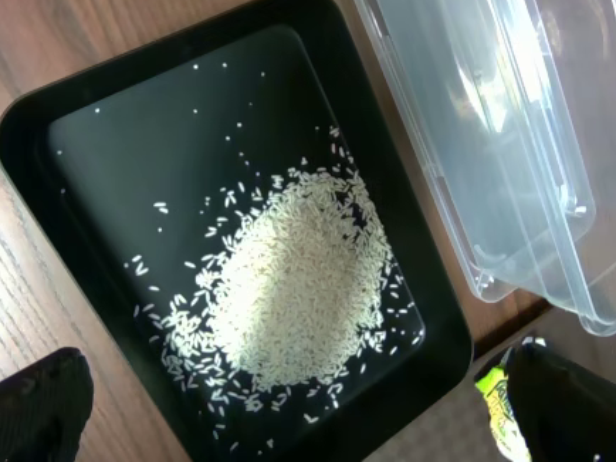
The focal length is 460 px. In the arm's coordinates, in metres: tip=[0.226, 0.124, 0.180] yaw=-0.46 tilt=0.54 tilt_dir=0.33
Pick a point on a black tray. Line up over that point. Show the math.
Black tray: at (37, 135)
Going straight down, the gripper lands at: (168, 240)
Error right in the image ≈ -0.066 m
Error up in the image ≈ 0.058 m
Image right, in the arm's axes = (cos(yaw), sin(yaw)) = (cos(-0.46), sin(-0.46)) = (0.896, -0.444)
Image up, in the arm's axes = (-sin(yaw), cos(yaw)) = (0.444, 0.896)
Move = error right × image right + error up × image up = -0.066 × (0.896, -0.444) + 0.058 × (0.444, 0.896) = (-0.033, 0.081) m
Goal = tip + move = (0.226, 0.124) + (-0.033, 0.081) = (0.193, 0.205) m
Distance to move = √((-0.033)² + 0.081²) = 0.087 m
Lined up before moving (within 0.02 m)? 0.087 ≥ 0.02, so no
